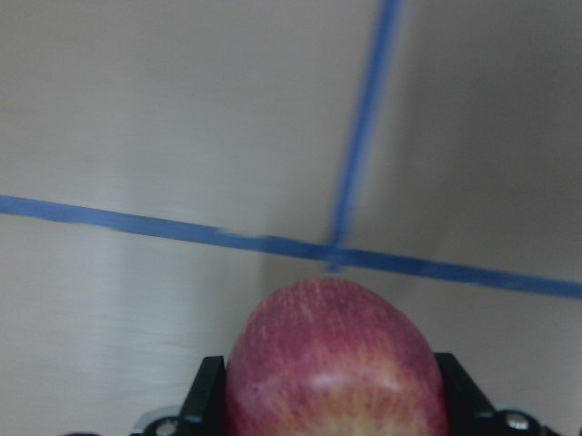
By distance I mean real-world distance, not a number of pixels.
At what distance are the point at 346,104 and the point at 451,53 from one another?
6.3 centimetres

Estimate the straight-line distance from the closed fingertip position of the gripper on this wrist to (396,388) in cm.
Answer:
3.5

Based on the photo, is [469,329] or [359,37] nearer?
[359,37]

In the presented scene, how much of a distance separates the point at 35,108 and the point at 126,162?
5.3 cm

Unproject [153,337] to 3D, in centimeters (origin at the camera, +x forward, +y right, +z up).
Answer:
(24.1, -8.1, -6.9)

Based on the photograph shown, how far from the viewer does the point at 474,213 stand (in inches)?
9.44

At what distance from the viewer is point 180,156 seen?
8.93 inches

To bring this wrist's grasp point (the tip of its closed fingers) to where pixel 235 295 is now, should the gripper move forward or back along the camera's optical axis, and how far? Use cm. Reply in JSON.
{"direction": "forward", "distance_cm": 7.9}

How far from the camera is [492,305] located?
24.9 cm

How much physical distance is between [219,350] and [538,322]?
19.1cm

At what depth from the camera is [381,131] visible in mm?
230

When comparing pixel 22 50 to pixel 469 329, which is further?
pixel 469 329

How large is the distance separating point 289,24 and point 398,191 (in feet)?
0.349

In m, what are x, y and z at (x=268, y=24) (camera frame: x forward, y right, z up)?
(0.219, -0.014, 0.100)

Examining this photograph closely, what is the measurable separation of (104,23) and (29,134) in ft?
0.231

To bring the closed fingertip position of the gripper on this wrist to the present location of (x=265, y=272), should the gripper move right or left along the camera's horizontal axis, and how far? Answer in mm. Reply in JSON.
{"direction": "left", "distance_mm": 29}

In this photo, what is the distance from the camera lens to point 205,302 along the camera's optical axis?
239 mm

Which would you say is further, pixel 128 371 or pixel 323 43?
pixel 128 371

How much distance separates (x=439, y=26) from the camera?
224 millimetres

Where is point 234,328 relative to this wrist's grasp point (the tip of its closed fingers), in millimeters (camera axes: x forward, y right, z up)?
(82, -47, -6)

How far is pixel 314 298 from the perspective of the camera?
0.530 ft

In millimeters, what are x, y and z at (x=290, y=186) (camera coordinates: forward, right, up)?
(232, -2, 17)

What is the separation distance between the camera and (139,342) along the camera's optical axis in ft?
0.791

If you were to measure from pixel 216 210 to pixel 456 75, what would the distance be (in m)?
0.150

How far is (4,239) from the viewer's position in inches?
8.99
